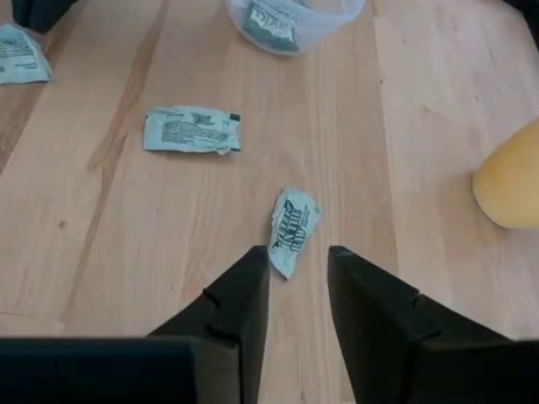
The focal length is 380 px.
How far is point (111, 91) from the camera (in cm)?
21.7
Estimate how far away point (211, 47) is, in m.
0.265
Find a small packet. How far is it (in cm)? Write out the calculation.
Pixel: (292, 228)
Edges: (271, 224), (307, 240)
Size in pixels = √((307 − 271)² + (240 − 224)²) = 39 px
Real size ≈ 2.5 cm
Distance = focal length × real size / size in pixels = 380 × 2.5 / 39 = 24.4 cm
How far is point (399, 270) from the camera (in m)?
0.251
